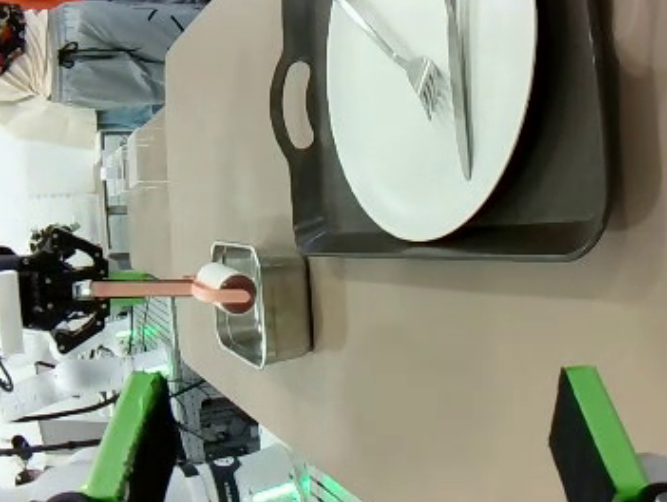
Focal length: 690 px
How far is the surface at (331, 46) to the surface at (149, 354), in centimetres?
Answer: 204.2 centimetres
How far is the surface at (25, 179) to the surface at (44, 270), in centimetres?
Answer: 386.2 centimetres
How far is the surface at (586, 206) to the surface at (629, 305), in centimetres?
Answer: 5.8 centimetres
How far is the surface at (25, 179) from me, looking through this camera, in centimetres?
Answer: 409.9 centimetres
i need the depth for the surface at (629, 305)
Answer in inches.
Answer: 12.9 inches
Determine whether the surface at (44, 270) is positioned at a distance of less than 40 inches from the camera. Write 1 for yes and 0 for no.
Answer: 1
